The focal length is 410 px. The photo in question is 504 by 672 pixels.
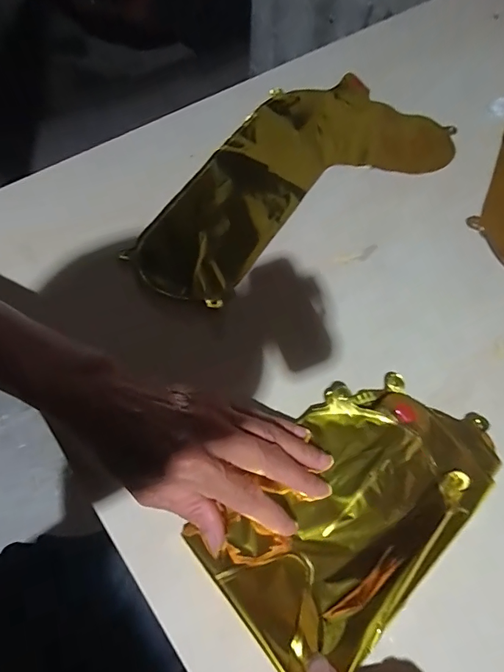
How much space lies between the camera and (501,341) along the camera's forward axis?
1.230 ft

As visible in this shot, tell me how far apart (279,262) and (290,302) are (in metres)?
0.048

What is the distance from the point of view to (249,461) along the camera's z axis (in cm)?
27.7

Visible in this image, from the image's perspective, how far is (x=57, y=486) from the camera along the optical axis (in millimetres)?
1097

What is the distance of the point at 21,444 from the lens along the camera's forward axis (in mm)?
1132

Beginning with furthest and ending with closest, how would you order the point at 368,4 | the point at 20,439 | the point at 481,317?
the point at 20,439 > the point at 368,4 > the point at 481,317

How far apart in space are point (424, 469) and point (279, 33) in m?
1.238

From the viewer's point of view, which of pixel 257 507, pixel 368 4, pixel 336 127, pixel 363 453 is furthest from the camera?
pixel 368 4

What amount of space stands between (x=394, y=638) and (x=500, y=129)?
0.572 meters

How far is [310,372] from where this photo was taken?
360 mm

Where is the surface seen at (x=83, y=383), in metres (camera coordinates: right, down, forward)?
(-0.118, 0.033, 0.283)

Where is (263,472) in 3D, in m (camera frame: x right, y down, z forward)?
(0.008, 0.094, 0.280)

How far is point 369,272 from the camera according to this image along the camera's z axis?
41.3 cm

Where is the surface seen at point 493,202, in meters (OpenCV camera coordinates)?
(0.269, -0.148, 0.450)

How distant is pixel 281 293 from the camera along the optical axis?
395mm

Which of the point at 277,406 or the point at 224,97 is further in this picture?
the point at 224,97

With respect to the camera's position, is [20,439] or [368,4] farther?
[20,439]

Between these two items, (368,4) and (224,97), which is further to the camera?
(368,4)

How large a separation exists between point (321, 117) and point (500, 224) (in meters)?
0.250

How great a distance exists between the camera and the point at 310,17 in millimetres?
1061

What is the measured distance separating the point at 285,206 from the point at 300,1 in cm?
90.2

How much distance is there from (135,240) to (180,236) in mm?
47

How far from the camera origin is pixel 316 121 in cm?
51.1
